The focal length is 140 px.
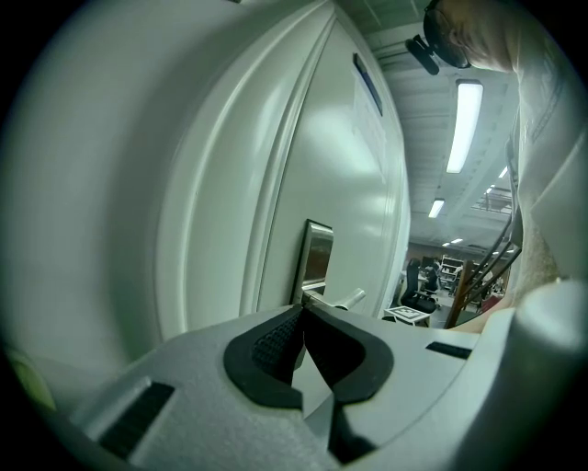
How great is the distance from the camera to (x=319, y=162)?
207 mm

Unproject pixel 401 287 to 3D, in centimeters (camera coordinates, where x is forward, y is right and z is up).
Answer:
(248.1, 227.6, -112.7)

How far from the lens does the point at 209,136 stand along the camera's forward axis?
0.077 metres

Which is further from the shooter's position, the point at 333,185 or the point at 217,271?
the point at 333,185

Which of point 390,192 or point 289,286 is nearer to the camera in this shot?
point 289,286

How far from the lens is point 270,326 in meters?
0.070

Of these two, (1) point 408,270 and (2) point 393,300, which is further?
(2) point 393,300

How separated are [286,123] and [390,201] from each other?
681 mm

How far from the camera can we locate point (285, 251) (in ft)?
0.606

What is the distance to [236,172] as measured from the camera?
106 millimetres

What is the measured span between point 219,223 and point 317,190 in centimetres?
15.8

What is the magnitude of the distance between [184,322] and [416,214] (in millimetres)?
4074

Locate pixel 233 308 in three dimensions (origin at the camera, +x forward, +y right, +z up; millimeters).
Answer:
(129, -66, -77)

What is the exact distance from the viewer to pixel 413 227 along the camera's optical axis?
10.144 feet

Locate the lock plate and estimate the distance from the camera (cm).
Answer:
(316,262), 22.2 cm

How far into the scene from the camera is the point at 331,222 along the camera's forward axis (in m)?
0.254

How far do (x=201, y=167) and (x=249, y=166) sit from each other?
4.6 cm

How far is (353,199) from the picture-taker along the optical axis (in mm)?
309
